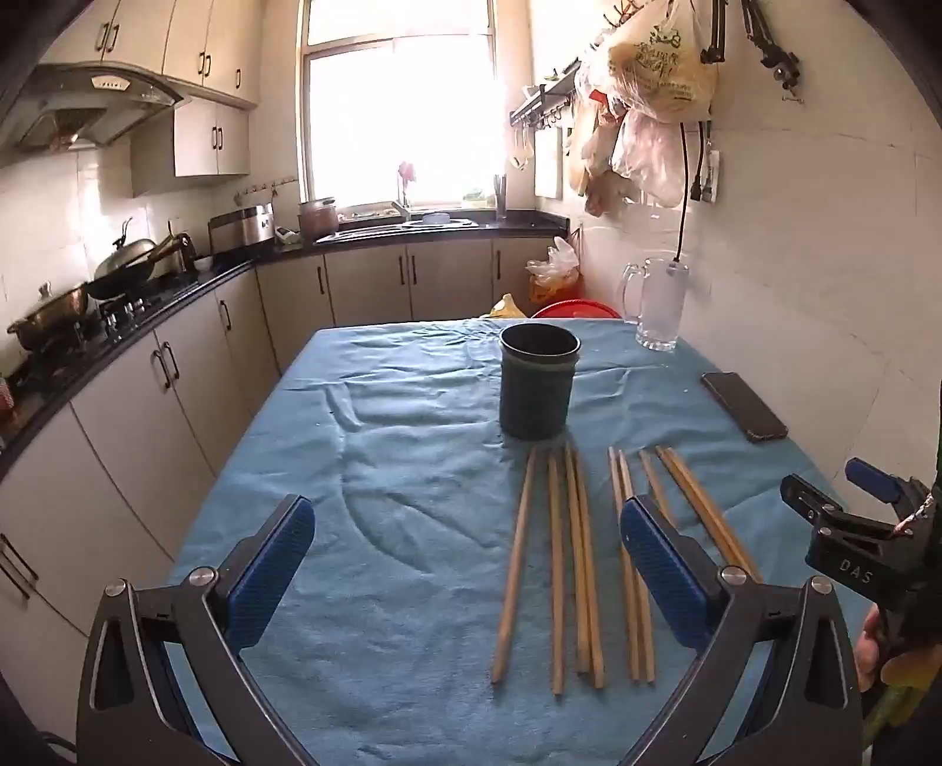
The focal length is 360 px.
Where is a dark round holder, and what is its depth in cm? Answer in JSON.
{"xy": [537, 388], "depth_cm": 34.6}
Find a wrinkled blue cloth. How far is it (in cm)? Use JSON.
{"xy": [400, 482], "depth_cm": 32.7}
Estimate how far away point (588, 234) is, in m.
1.25
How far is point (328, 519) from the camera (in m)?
0.29
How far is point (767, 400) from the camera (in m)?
0.50
